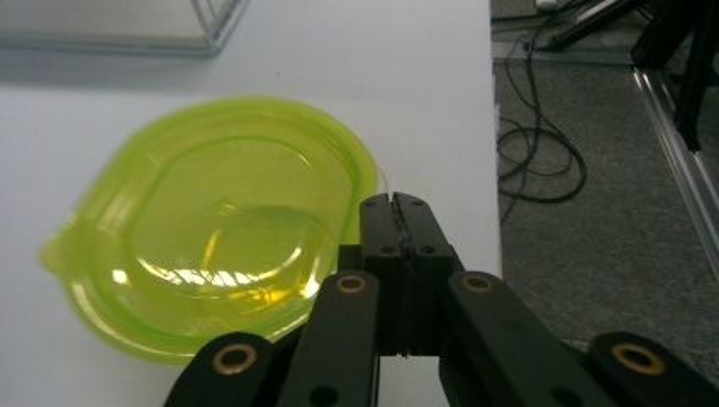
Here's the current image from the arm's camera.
**Question:** Which is closest to the camera between the spot at pixel [624, 156] and the spot at pixel [475, 233]?
**Answer:** Closer: the spot at pixel [475, 233]

**Question:** Which is closer to where the photo was taken from, the spot at pixel [24, 144] or the spot at pixel [543, 124]?
**Answer:** That would be the spot at pixel [24, 144].

**Question:** What's the camera depth reading for the spot at pixel [287, 144]?
**Answer:** Its depth is about 21.1 centimeters.

**Question:** Depth estimate for the spot at pixel [119, 114], please.
**Answer:** I'd say 24.7 centimeters.

